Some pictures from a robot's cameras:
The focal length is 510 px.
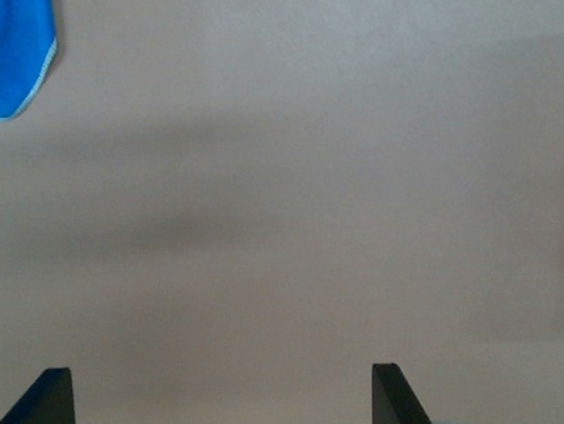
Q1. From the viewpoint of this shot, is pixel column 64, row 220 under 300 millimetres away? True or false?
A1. False.

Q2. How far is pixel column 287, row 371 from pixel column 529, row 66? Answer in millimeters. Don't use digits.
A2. Four hundred twenty-five millimetres.

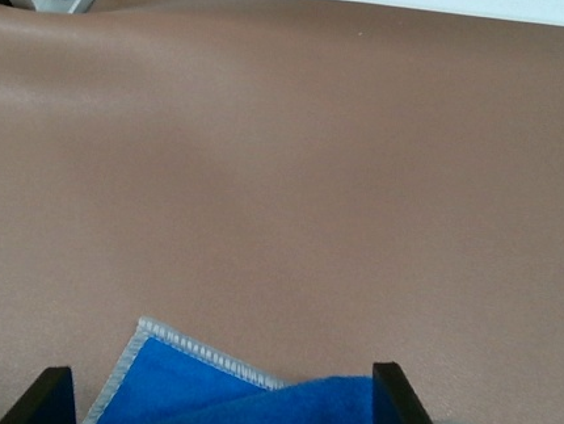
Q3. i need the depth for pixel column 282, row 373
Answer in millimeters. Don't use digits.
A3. One hundred ninety-seven millimetres.

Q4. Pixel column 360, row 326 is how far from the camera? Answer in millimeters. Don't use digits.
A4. Two hundred three millimetres.

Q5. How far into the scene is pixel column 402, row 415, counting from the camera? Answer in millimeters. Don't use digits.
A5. One hundred twenty-two millimetres.

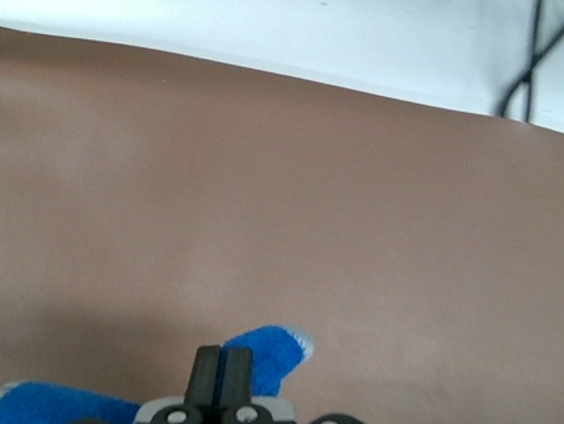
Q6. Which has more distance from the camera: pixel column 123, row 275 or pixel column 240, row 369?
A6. Pixel column 123, row 275.

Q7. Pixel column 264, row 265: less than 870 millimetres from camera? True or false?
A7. True.

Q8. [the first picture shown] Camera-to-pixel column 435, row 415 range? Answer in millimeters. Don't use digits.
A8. Six hundred twenty-eight millimetres.

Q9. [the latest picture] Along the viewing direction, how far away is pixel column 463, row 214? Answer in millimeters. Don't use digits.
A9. Three hundred eighty-six millimetres.

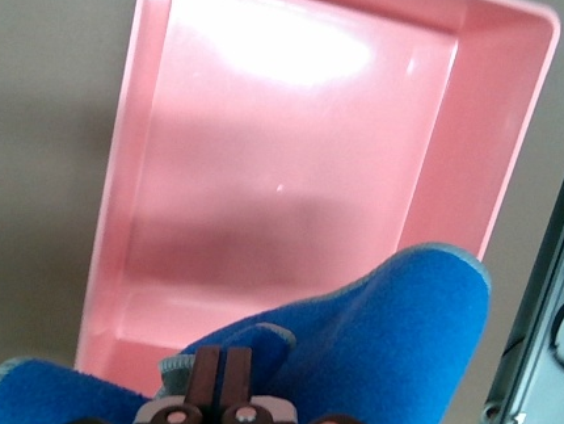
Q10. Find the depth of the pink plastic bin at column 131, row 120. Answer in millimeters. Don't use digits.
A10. Three hundred four millimetres.

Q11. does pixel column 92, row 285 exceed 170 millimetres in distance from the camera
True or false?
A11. True.

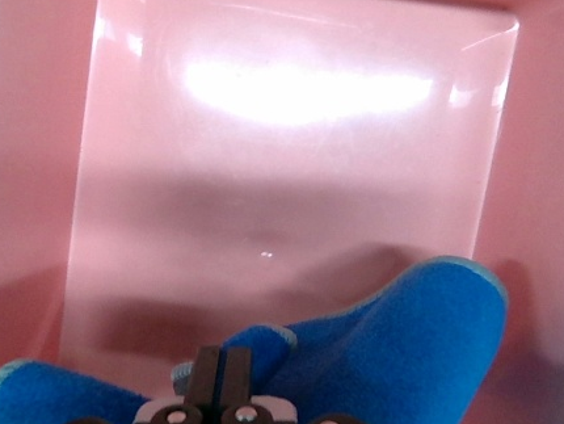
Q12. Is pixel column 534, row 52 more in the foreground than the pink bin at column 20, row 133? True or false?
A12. False.

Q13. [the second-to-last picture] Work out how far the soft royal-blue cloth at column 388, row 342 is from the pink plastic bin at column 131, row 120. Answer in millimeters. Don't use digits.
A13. Two hundred twelve millimetres.

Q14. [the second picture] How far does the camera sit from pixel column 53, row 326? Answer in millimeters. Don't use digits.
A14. Two hundred nine millimetres.

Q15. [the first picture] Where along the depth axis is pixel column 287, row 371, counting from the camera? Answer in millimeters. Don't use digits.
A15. Six hundred ten millimetres.

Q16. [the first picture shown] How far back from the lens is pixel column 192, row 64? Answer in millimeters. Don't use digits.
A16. Five hundred seven millimetres.

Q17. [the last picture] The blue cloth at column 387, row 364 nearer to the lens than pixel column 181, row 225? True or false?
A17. True.

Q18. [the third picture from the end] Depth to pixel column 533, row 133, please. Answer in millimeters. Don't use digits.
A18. Four hundred nine millimetres.

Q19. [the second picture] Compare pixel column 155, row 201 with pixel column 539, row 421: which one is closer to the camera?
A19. Pixel column 539, row 421.

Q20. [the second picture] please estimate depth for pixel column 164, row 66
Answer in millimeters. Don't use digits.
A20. Two hundred sixty-six millimetres.

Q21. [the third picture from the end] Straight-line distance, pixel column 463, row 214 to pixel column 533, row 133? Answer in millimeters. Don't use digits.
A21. Ninety-four millimetres.

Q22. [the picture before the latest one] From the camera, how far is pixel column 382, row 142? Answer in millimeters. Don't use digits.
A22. Four hundred seven millimetres.

